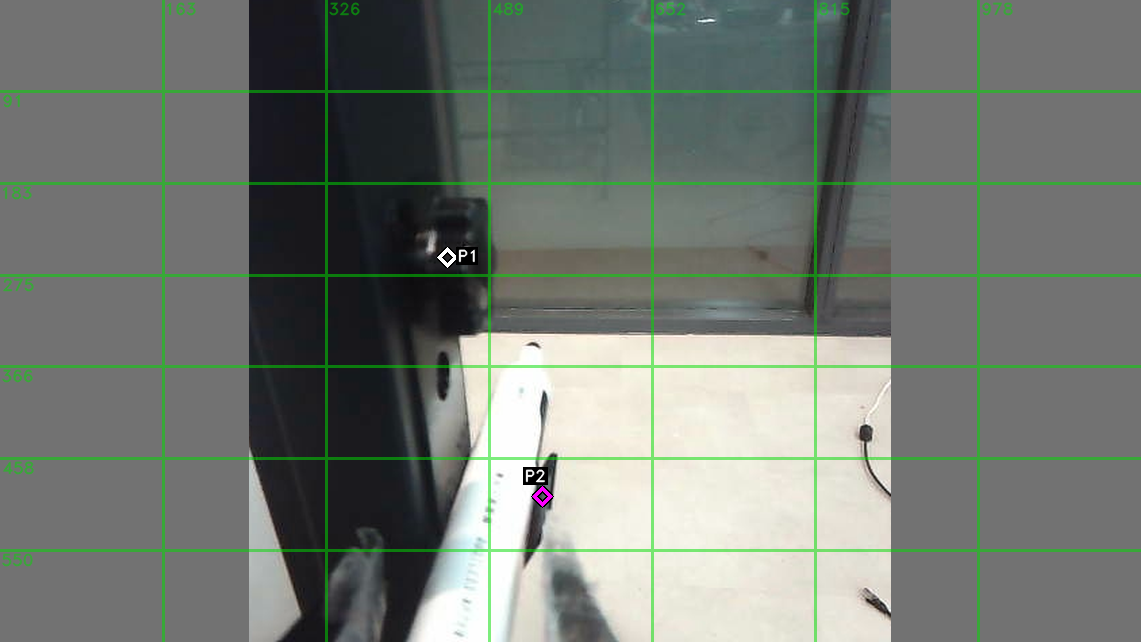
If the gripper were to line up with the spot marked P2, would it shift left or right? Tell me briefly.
Right!
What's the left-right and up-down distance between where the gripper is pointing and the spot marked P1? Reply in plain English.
0.1 inches to the left and 1.7 inches up, then it's aligned.
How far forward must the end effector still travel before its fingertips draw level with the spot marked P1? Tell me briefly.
Approximately 0.7 inches.
